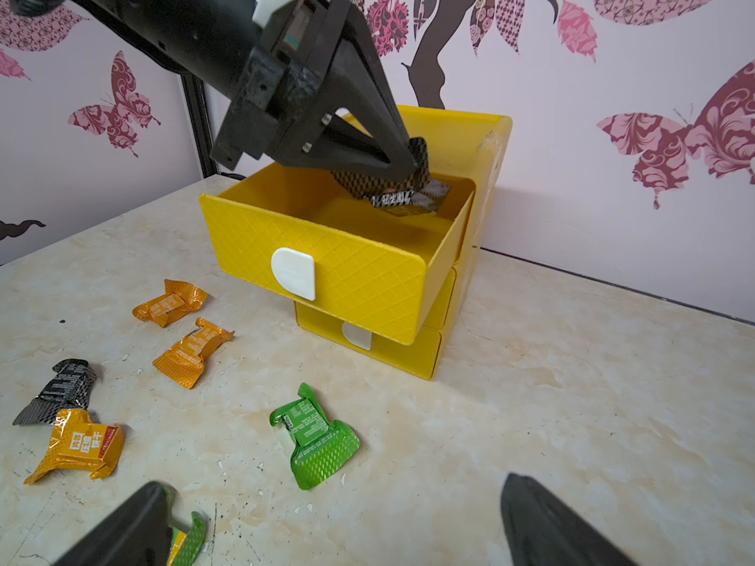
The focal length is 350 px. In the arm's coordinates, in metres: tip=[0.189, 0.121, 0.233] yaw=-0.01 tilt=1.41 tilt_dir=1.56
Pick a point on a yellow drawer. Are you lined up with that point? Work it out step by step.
Yellow drawer: at (382, 260)
Spot straight below the gripper: below the image
Offset right in the image: about 0.027 m
Offset up in the image: about 0.140 m
Image right, in the arm's axes = (cos(yaw), sin(yaw)) = (cos(-0.01), sin(-0.01)) = (1.000, -0.010)
Image up, in the arm's axes = (-sin(yaw), cos(yaw)) = (0.010, 1.000)
Move = offset right * image right + offset up * image up = 0.027 * (1.000, -0.010) + 0.140 * (0.010, 1.000) = (0.028, 0.140) m
New position = tip + move = (0.189, 0.121) + (0.028, 0.140) = (0.217, 0.261) m
Length of the move = sqrt(0.028^2 + 0.140^2) = 0.143 m
Lined up (within 0.02 m)? 0.143 >= 0.02, so no
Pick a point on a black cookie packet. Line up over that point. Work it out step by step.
Black cookie packet: at (67, 390)
Spot straight below the gripper: below the image
Offset right in the image: about -0.296 m
Offset up in the image: about 0.203 m
Image right, in the arm's axes = (cos(yaw), sin(yaw)) = (cos(-0.01), sin(-0.01)) = (1.000, -0.010)
Image up, in the arm's axes = (-sin(yaw), cos(yaw)) = (0.010, 1.000)
Move = offset right * image right + offset up * image up = -0.296 * (1.000, -0.010) + 0.203 * (0.010, 1.000) = (-0.294, 0.206) m
New position = tip + move = (0.189, 0.121) + (-0.294, 0.206) = (-0.105, 0.327) m
Length of the move = sqrt((-0.294)^2 + 0.206^2) = 0.359 m
Already lined up (within 0.02 m)? 0.359 >= 0.02, so no
